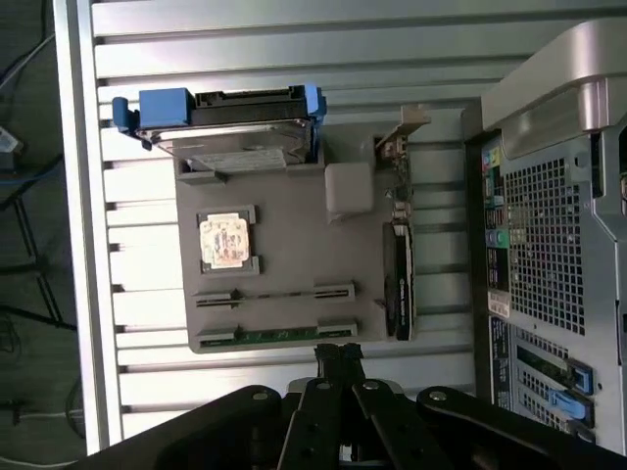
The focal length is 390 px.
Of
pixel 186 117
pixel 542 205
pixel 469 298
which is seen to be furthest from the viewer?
pixel 469 298

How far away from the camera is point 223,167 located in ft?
1.039

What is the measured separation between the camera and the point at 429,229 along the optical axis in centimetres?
37.1

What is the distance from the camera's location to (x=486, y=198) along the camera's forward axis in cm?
34.8

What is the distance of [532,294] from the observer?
0.931ft

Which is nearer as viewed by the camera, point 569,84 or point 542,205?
point 569,84

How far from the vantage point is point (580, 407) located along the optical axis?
0.233 metres

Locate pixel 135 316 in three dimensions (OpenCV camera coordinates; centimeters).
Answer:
(-17.1, 7.5, 37.2)

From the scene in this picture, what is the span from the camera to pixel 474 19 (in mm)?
367

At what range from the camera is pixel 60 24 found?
1.194 feet

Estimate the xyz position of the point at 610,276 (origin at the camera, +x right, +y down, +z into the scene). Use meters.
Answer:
(0.162, 0.020, 0.207)

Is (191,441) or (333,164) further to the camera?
(333,164)

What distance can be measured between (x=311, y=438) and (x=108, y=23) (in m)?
0.427

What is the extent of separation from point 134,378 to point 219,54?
12.77 inches

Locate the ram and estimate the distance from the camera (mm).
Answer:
[273,337], 351 mm

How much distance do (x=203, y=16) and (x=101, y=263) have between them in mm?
258

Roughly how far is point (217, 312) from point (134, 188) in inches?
5.63

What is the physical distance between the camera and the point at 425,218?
0.371 m
